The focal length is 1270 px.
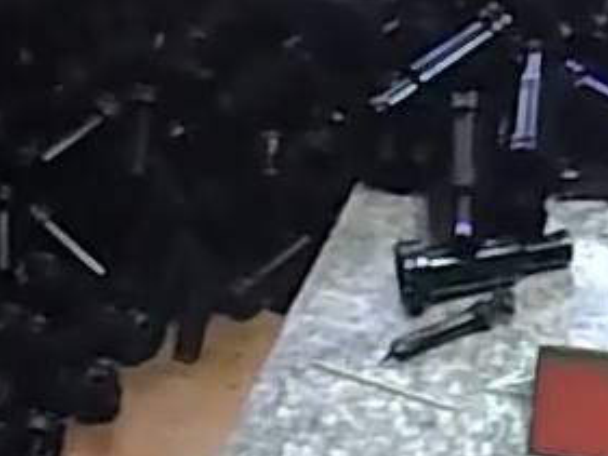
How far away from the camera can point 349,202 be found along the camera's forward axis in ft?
1.723

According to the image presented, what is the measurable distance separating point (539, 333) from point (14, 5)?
0.266 meters

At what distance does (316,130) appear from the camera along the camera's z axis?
0.521m

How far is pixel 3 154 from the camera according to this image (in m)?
0.518

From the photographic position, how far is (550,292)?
1.534 ft

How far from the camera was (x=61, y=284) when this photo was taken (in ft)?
1.687

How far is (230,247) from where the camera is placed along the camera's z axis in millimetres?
515

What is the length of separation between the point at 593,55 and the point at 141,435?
0.239m

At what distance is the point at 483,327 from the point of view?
456 mm

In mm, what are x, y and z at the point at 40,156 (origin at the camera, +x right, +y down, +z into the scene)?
(-103, -27, 519)

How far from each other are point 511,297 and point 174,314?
5.47 inches

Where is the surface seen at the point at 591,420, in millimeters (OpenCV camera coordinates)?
(94, 63, 405)

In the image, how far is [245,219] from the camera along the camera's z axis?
51.6 cm

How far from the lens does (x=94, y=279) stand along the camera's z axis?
0.516 metres

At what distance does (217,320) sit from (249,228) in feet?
0.129

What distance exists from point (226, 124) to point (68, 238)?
0.077m

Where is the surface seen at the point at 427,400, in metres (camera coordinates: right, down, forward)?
(0.043, 0.060, 0.435)
